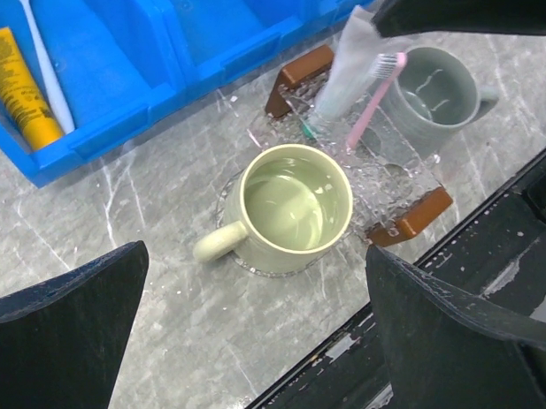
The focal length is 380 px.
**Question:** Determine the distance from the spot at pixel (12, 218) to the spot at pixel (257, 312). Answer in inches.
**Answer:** 9.2

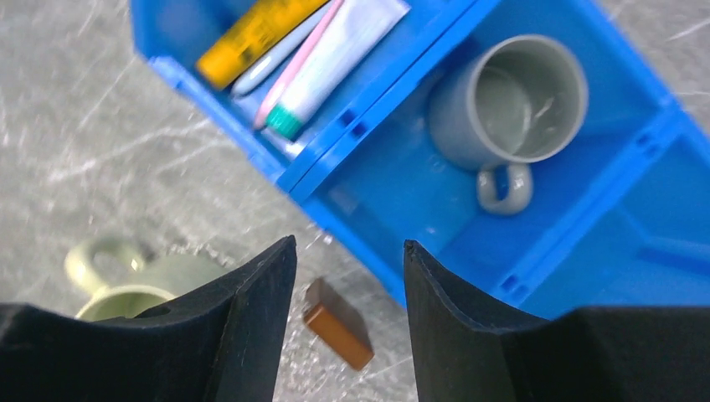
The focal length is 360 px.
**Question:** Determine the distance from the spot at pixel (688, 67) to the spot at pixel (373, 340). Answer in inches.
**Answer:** 16.6

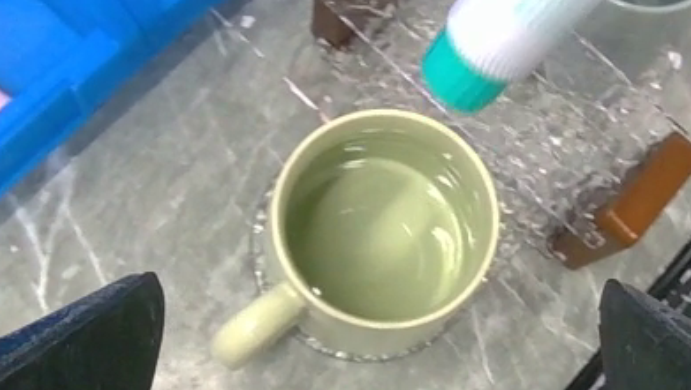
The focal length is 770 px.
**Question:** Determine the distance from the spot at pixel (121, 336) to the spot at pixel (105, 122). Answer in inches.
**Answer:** 11.3

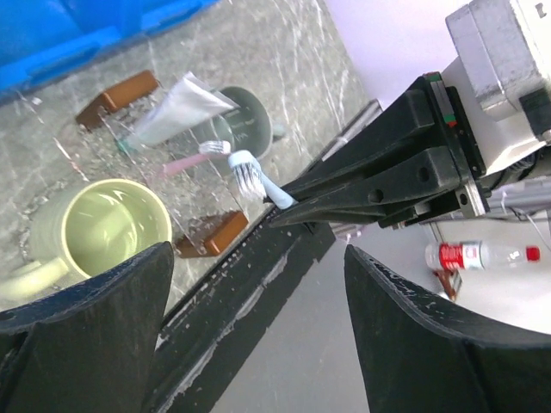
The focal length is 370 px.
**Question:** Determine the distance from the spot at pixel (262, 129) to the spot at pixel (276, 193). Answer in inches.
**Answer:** 9.0

